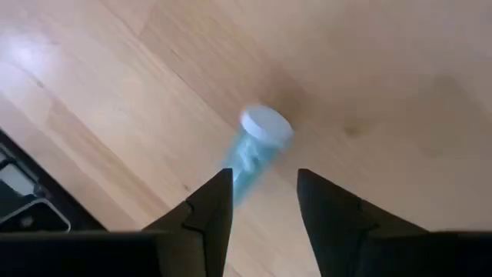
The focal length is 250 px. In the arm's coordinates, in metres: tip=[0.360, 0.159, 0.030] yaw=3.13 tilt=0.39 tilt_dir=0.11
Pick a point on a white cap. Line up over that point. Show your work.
White cap: pixel (264, 122)
Spot straight below the gripper: (289, 144)
Gap right in the image ≈ -0.014 m
Gap up in the image ≈ 0.014 m
Image right, in the arm's axes = (cos(yaw), sin(yaw)) = (cos(3.13), sin(3.13)) = (-1.000, 0.012)
Image up, in the arm's axes = (-sin(yaw), cos(yaw)) = (-0.012, -1.000)
Move = gap right × image right + gap up × image up = -0.014 × (-1.000, 0.012) + 0.014 × (-0.012, -1.000) = (0.014, -0.014) m
New position = tip + move = (0.360, 0.159) + (0.014, -0.014) = (0.374, 0.145) m
Distance to move = √(0.014² + (-0.014)²) = 0.01980 m
Lined up before moving (within 0.02 m)? 0.01980 < 0.02, so yes
